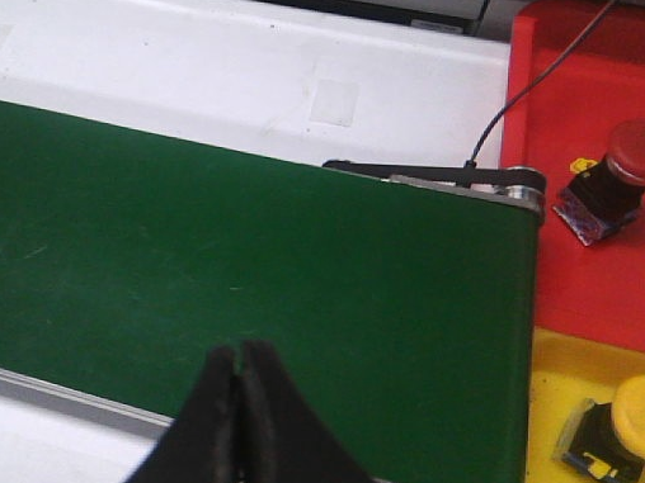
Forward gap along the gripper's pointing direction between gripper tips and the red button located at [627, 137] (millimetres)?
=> 232 millimetres
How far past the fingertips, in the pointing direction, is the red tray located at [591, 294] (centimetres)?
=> 23.5 centimetres
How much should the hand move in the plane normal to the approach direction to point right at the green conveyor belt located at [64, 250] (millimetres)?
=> Left by 92 millimetres, down by 54 millimetres
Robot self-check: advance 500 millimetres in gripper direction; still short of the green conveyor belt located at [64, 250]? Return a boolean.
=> False
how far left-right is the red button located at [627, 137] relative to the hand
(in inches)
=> Right by 8.0 inches
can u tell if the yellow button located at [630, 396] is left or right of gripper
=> Right
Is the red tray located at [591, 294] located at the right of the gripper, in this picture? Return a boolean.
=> True
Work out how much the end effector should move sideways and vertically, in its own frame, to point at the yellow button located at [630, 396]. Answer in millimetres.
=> Right by 164 millimetres, down by 92 millimetres
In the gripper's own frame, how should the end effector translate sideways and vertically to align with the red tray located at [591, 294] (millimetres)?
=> Right by 203 millimetres, down by 98 millimetres
